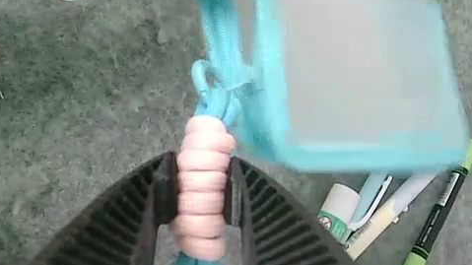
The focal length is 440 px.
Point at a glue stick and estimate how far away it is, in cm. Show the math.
Location: (341, 202)
Edges: (323, 204), (351, 218)
Size in pixels = √((351 − 323)² + (218 − 204)²) = 31 px
Physical size ≈ 2.1 cm
Depth = focal length × physical size ÷ size in pixels = 440 × 2.1 ÷ 31 = 29.8 cm
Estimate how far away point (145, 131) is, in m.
0.292
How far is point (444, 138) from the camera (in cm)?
32.9
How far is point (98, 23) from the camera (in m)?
0.298
